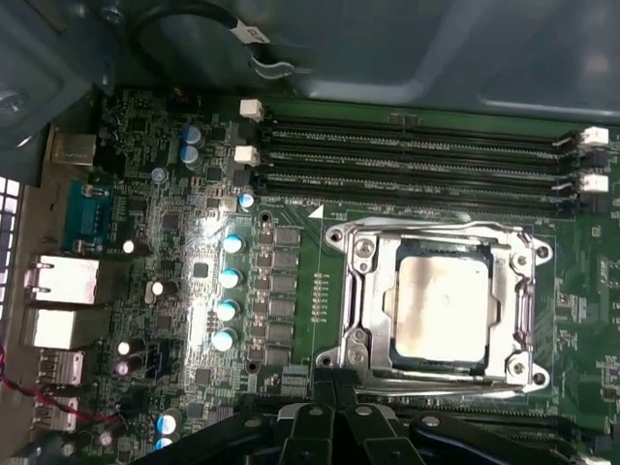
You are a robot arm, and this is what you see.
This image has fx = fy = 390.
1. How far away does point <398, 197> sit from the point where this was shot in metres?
0.176 m.
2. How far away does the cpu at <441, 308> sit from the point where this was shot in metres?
0.165 m.
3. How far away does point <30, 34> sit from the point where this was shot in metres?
0.104 m.
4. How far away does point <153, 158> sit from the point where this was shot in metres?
0.178 m.
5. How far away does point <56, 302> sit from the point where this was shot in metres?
0.146 m.
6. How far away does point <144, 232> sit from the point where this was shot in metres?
0.175 m.
